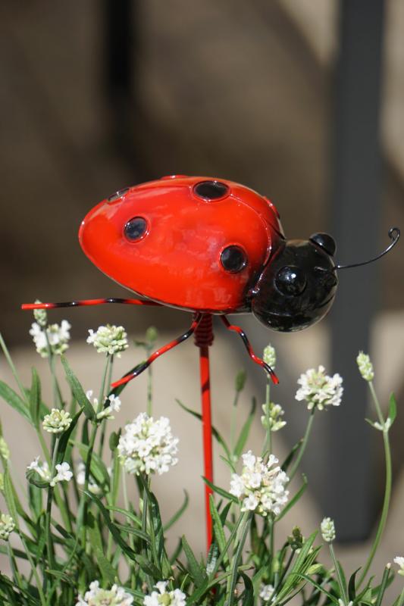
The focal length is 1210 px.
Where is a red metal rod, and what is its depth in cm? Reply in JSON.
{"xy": [206, 411], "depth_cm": 47.9}
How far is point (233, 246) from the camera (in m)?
0.464
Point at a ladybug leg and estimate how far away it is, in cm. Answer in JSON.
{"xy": [86, 302], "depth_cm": 46.8}
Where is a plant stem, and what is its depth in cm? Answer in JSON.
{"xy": [386, 487], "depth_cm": 46.1}
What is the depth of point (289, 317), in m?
0.468
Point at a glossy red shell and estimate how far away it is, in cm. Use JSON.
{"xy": [183, 242], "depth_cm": 46.5}
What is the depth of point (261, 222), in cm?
47.6
